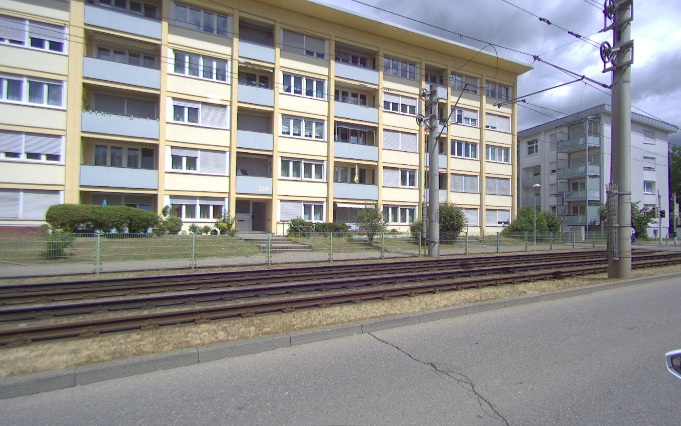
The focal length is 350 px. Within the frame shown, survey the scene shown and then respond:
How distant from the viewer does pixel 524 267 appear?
12.6m

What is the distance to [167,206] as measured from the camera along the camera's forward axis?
19386 millimetres

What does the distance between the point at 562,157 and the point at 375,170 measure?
29945mm

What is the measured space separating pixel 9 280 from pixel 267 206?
14.1 metres

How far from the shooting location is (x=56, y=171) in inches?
676

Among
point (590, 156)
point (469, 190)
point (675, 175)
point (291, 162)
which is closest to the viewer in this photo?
point (291, 162)

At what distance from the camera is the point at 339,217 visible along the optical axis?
81.1 ft

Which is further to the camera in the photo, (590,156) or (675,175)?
(675,175)

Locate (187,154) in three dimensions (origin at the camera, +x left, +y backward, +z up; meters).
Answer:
(8.90, -20.03, 3.36)

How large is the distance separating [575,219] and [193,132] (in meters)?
39.4

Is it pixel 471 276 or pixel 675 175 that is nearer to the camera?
pixel 471 276

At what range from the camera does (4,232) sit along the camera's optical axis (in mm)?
15735

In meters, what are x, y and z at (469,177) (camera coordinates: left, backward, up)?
(-10.50, -28.92, 3.05)

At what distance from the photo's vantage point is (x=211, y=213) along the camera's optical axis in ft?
67.5

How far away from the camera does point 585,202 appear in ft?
131

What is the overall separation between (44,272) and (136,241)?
5.37 metres

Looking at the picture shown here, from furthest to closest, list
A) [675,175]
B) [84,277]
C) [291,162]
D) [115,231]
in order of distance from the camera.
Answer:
[675,175] > [291,162] > [115,231] > [84,277]

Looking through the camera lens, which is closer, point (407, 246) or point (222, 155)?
point (407, 246)

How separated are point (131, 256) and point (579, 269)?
15.6 meters

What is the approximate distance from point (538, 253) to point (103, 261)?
19661 mm

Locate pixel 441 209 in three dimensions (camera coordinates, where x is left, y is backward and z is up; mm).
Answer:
(-6068, -21448, 368)

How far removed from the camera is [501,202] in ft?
99.3

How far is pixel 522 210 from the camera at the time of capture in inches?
1041
